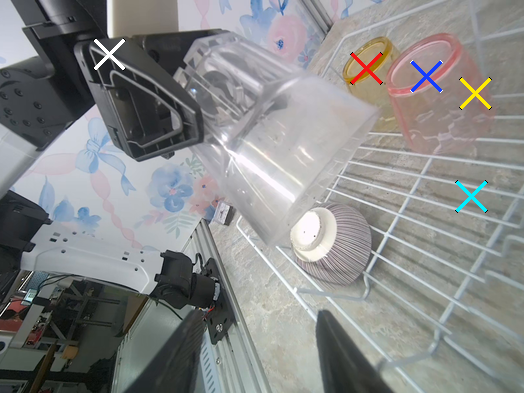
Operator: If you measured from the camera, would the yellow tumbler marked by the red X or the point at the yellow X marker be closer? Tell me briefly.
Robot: The point at the yellow X marker sits closer.
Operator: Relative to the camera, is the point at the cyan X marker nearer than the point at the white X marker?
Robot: no
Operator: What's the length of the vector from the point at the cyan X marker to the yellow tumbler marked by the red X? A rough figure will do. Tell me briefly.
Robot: About 18 cm apart.
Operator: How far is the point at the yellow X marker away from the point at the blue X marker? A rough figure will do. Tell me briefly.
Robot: My estimate is 5 cm.
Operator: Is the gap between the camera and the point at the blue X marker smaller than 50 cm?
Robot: yes
